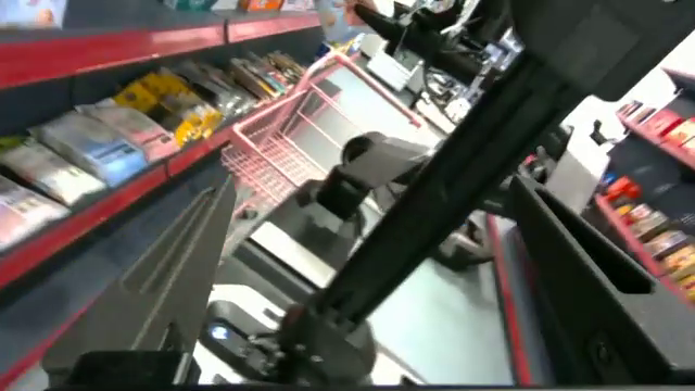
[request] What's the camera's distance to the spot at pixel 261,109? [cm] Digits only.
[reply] 147.1
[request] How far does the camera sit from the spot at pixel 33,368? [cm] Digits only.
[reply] 88.4
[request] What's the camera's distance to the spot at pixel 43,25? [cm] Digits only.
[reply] 39.3
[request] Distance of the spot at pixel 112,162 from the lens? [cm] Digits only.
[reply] 79.7
